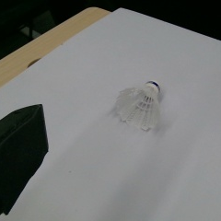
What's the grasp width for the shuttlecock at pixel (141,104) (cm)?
Somewhere near 6.5 centimeters.
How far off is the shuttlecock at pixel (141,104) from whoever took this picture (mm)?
307 millimeters, roughly.
